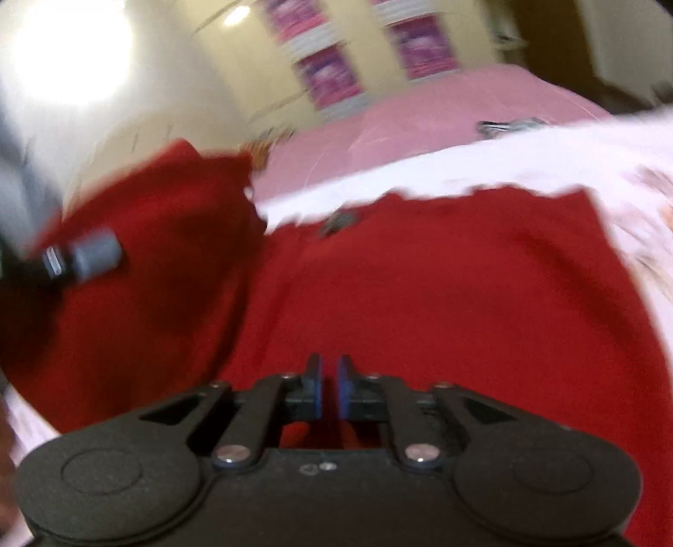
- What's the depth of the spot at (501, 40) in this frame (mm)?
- The depth is 1772 mm.
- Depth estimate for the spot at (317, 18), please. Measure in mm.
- Estimated at 1698 mm.
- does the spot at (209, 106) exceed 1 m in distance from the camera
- Yes
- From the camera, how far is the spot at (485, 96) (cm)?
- Its depth is about 101.5 cm.
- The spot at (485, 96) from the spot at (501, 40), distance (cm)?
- Just about 155.2 cm.
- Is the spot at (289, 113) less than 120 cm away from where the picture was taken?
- No
